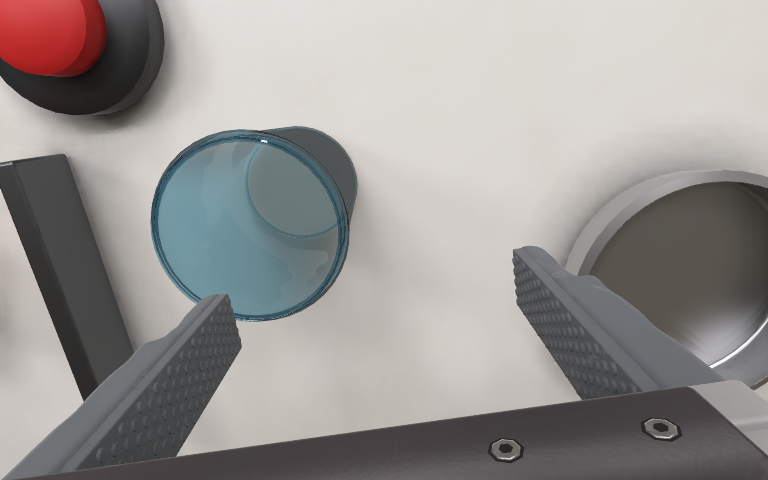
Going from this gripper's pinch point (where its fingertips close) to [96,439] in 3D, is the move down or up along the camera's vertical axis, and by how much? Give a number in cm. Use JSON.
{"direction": "down", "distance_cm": 2.0}

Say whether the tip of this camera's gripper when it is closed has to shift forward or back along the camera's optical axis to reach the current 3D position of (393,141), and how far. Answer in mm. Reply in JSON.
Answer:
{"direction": "forward", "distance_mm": 169}

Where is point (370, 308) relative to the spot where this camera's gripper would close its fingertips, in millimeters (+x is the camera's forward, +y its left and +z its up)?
(206, 7, -34)

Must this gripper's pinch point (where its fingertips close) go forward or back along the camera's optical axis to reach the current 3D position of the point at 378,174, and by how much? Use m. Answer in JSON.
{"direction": "forward", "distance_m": 0.176}

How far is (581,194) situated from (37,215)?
0.390m

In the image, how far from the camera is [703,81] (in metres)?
0.341

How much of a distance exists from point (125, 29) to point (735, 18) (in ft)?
1.366

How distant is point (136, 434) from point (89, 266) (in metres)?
0.299

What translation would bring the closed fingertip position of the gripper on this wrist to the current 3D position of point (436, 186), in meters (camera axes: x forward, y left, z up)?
(0.178, -0.045, 0.065)

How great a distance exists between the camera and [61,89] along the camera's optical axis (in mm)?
317

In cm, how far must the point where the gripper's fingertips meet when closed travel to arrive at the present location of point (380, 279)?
20.0

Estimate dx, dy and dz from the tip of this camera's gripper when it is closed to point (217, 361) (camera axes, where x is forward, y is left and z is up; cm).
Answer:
(-2.0, 5.4, -1.9)

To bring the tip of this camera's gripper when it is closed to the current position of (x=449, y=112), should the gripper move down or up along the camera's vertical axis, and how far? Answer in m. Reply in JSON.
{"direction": "up", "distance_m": 0.118}

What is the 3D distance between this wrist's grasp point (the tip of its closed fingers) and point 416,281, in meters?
0.202

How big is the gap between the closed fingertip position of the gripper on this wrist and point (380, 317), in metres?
0.213

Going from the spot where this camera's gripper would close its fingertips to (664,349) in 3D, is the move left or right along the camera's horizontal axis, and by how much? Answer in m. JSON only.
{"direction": "right", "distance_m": 0.063}

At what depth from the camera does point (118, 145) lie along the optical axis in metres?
0.355

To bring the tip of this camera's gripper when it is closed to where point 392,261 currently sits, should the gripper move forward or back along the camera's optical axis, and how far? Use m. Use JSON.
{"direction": "forward", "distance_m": 0.195}

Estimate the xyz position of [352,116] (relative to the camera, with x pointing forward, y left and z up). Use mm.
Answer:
(348, 23, 92)

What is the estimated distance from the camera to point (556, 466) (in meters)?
0.060
